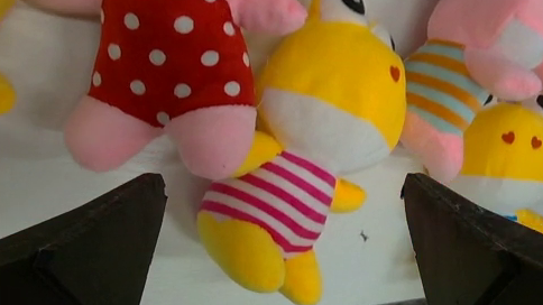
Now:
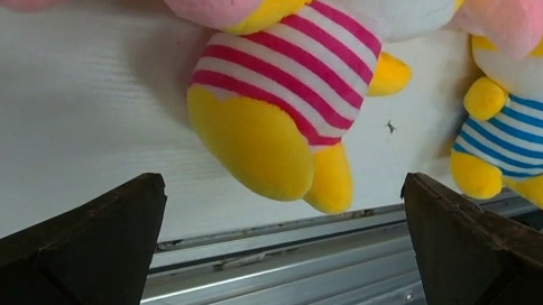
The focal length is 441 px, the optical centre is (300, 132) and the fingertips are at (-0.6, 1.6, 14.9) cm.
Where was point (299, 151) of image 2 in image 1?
[274, 256]
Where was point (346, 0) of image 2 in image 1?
[305, 150]
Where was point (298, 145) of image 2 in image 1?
[273, 251]
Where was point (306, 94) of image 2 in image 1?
[278, 215]
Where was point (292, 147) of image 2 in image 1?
[267, 253]
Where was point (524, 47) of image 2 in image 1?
[449, 173]
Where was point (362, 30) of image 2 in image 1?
[318, 169]
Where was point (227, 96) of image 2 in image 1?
[223, 219]
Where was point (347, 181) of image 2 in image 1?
[317, 279]
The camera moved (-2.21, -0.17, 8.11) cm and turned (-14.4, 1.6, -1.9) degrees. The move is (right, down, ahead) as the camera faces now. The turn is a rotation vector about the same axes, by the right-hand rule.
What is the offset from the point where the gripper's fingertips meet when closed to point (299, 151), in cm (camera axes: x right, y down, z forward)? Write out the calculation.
Match in image 1: (274, 256)
Lens distortion: small
Without the rotation = (274, 256) rotated by (14.4, -1.6, 1.9) degrees = (261, 141)
Disparity in x = 261 - 299 = -38 px
Pixels from centre = 261 - 300 = -39 px
Depth = (focal length · move right - pixels from centre · move ahead) / disparity = (441 · (-2.21) - (-39) · 8.11) / (-38) = (-974.61 - (-316.29)) / (-38) = -658.32 / (-38) = 17.3 cm
Right of the camera = (x - centre x) · depth / focal length = (299 - 300) · 17.3 / 441 = 0.0 cm
Down from the camera = (y - centre y) · depth / focal length = (151 - 132) · 17.3 / 441 = 0.7 cm
Offset = (right, down, depth) - fingertips = (0.0, 0.7, 17.3) - (-0.6, 1.6, 14.9) = (0.6, -0.9, 2.4) cm
Is that point where the fingertips would close? no
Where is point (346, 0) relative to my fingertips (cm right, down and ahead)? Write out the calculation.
Match in image 1: (305, 150)
Lens distortion: small
Without the rotation = (305, 150) rotated by (14.4, -1.6, 1.9) degrees = (294, 38)
Disparity in x = 294 - 346 = -52 px
Pixels from centre = 294 - 300 = -6 px
Depth = (focal length · move right - pixels from centre · move ahead) / disparity = (441 · (-2.21) - (-6) · 8.11) / (-52) = (-974.61 - (-48.66)) / (-52) = -925.95 / (-52) = 17.8 cm
Right of the camera = (x - centre x) · depth / focal length = (346 - 300) · 17.8 / 441 = 1.9 cm
Down from the camera = (y - centre y) · depth / focal length = (0 - 132) · 17.8 / 441 = -5.3 cm
Offset = (right, down, depth) - fingertips = (1.9, -5.3, 17.8) - (-0.6, 1.6, 14.9) = (2.5, -6.9, 2.9) cm
Is that point where the fingertips would close? no
